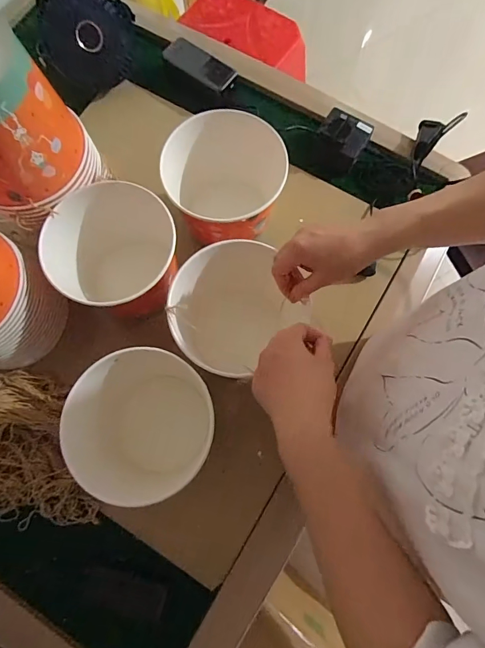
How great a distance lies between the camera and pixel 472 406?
234mm

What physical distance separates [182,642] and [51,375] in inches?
14.73

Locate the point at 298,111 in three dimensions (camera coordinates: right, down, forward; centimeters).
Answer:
(9.7, -36.9, 66.6)

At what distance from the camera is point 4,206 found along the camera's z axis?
1.545 ft

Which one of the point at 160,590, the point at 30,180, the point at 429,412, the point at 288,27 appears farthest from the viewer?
the point at 288,27

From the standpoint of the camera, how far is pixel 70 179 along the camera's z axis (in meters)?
0.47

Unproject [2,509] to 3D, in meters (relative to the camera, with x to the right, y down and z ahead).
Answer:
(-0.316, 0.244, 0.505)

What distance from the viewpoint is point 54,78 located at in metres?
0.64

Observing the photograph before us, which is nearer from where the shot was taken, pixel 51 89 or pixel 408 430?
pixel 408 430

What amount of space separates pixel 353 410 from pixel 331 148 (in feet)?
1.36

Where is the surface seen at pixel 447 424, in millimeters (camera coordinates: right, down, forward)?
(130, 64, 244)

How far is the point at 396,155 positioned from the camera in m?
0.64

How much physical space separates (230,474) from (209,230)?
1.120ft

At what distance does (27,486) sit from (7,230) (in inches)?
13.84

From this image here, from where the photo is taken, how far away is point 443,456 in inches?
9.23

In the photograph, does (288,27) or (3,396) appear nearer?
(3,396)

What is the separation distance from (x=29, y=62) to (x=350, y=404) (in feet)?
1.67

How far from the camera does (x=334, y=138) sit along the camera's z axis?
605mm

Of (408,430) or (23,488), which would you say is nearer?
(408,430)

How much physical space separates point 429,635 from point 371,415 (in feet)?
0.57

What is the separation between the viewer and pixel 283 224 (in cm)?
61.2

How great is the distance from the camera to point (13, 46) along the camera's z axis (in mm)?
382

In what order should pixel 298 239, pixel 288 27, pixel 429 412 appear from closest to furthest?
pixel 429 412 < pixel 298 239 < pixel 288 27
